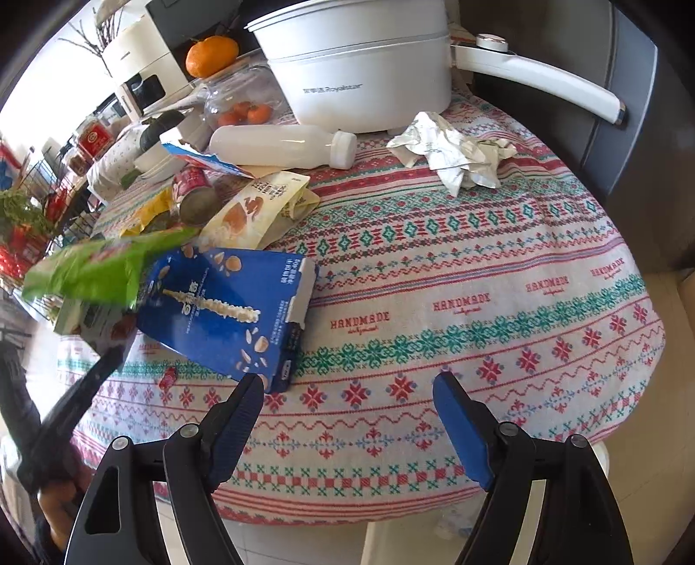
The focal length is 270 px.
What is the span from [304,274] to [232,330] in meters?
0.061

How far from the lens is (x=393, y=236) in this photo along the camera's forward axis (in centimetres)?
19.9

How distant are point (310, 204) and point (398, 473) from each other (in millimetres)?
218

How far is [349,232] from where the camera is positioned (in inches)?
8.24

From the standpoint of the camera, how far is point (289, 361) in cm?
16.2

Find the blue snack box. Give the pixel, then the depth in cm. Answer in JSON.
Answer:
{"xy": [226, 312], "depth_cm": 16.8}

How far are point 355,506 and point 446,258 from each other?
177mm

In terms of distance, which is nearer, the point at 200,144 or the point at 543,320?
the point at 543,320

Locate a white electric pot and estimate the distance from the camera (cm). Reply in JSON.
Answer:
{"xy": [356, 73], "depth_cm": 17.9}

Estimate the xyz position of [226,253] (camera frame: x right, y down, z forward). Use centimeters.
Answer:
(-9.3, -3.7, 18.4)

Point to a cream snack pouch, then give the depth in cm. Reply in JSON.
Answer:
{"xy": [261, 209], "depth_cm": 21.6}

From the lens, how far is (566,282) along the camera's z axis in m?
0.150

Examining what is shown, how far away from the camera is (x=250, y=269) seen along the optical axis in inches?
6.82

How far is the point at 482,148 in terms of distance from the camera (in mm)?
174

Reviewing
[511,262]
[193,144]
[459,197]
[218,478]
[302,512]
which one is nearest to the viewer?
[218,478]

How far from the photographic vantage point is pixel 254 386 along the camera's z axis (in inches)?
3.85

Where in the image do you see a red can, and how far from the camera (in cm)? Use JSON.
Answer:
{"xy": [193, 191], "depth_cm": 22.6}

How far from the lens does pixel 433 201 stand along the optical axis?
0.672 feet

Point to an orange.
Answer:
[211,55]

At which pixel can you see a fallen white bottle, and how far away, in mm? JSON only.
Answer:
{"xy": [277, 145], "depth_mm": 222}

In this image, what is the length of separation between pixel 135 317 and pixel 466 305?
279mm

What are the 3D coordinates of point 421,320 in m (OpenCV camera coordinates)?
(0.046, 0.011, 0.168)

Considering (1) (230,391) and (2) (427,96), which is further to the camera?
(2) (427,96)
